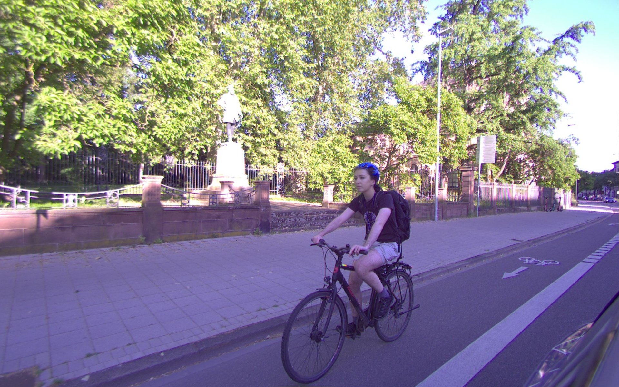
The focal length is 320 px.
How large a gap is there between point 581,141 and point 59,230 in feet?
122

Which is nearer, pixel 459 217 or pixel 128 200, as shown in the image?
pixel 128 200

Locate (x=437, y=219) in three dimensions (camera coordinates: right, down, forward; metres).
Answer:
(6.21, 1.32, 14.97)

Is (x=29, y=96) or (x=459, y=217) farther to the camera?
(x=459, y=217)

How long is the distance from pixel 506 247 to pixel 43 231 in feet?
35.0

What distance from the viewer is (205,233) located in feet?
26.3

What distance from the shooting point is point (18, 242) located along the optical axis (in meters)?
5.76

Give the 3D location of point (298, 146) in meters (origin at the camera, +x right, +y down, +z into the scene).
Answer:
(-0.67, -3.74, 28.62)

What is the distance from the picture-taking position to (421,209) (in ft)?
48.1

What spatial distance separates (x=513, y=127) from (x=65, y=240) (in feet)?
92.1

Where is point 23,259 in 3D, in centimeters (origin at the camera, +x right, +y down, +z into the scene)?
(-477, 114, 542)

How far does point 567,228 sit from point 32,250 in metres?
18.3

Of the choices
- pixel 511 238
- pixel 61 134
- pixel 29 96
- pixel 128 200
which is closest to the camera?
pixel 29 96

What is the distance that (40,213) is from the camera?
234 inches

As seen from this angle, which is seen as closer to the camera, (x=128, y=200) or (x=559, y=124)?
(x=128, y=200)

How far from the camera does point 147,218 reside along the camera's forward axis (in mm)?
7096

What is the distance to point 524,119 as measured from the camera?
24122 mm

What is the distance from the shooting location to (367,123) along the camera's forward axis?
17612 millimetres

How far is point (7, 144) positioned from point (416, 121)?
48.0 ft

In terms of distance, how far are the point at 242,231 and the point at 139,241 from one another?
257 centimetres

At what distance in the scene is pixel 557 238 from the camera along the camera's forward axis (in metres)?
11.3

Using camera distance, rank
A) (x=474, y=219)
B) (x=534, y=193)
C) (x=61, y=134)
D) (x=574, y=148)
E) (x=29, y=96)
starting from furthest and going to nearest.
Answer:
1. (x=574, y=148)
2. (x=534, y=193)
3. (x=474, y=219)
4. (x=61, y=134)
5. (x=29, y=96)

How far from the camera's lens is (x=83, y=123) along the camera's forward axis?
19.2ft
